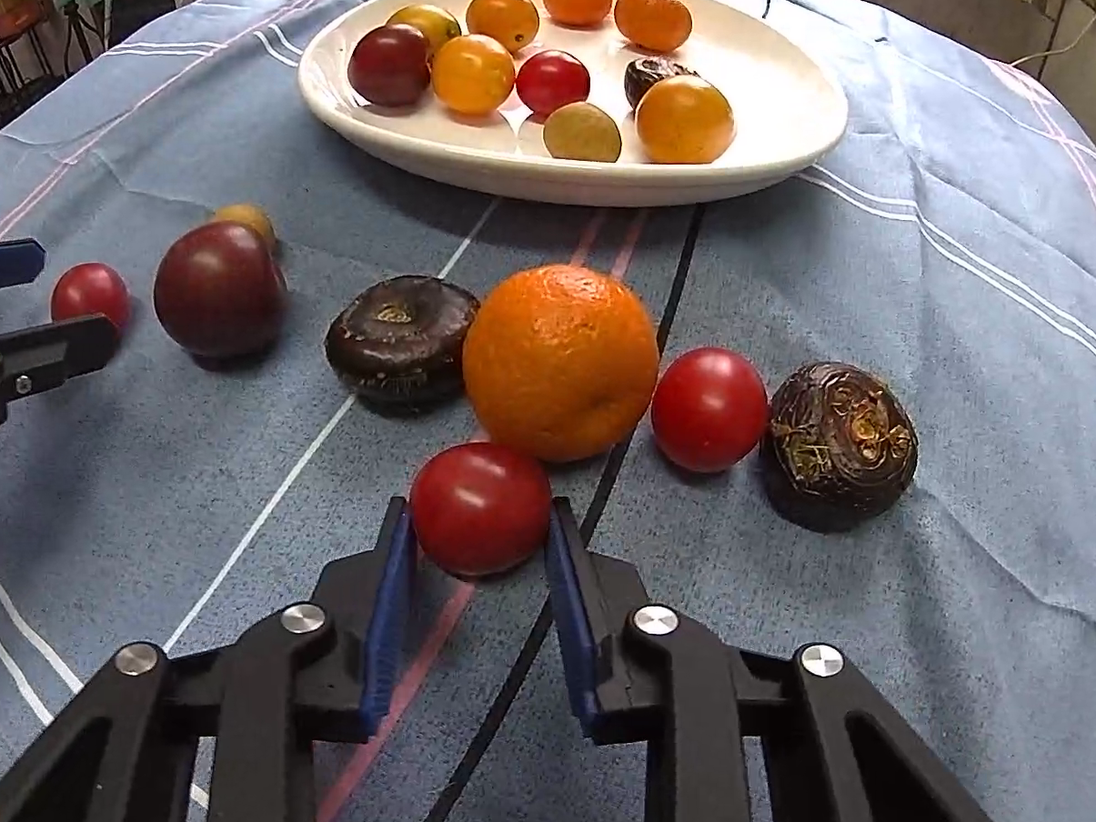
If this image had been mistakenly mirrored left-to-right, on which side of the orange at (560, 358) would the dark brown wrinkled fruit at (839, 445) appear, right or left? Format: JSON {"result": "left"}
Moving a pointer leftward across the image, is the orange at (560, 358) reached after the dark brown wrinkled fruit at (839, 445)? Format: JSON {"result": "yes"}
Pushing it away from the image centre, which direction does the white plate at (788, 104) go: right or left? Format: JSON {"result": "right"}
